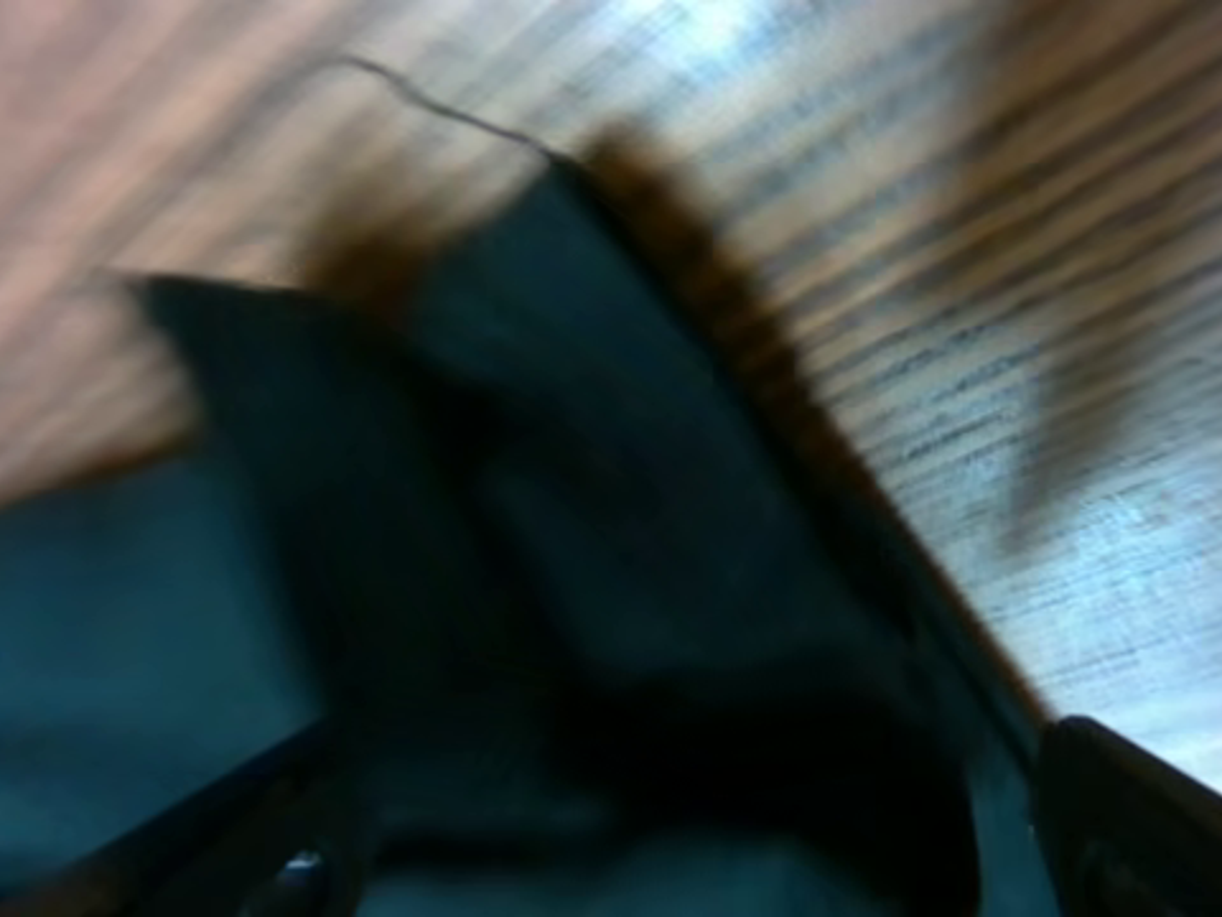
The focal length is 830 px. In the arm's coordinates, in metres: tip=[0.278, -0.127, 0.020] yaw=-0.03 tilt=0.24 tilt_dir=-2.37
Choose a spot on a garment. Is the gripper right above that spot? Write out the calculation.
Garment: at (512, 559)
Going straight down, the gripper lands at: (732, 622)
Offset right in the picture ≈ -0.030 m
Offset up in the picture ≈ 0.006 m
Picture right, in the arm's axes = (cos(yaw), sin(yaw)) = (cos(-0.03), sin(-0.03)) = (1.000, -0.030)
Picture up, in the arm's axes = (-sin(yaw), cos(yaw)) = (0.030, 1.000)
Move = offset right × picture right + offset up × picture up = -0.030 × (1.000, -0.030) + 0.006 × (0.030, 1.000) = (-0.030, 0.007) m
Target = tip + move = (0.278, -0.127) + (-0.030, 0.007) = (0.248, -0.120) m
Length of the move = √((-0.030)² + 0.007²) = 0.031 m
Lined up (within 0.02 m)? 0.031 ≥ 0.02, so no
